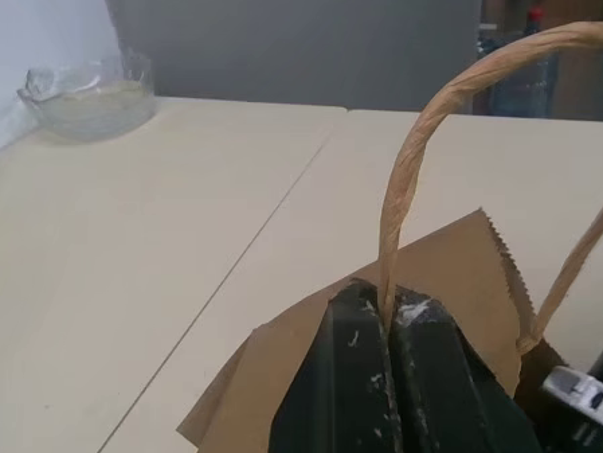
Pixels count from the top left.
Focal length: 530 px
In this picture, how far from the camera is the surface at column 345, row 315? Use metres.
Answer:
0.078 m
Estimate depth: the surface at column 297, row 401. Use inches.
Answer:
2.6 in
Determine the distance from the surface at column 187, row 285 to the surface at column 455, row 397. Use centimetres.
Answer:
37.8 cm
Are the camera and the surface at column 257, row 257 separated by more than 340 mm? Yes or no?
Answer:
yes
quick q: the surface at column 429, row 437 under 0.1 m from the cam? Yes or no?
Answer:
yes
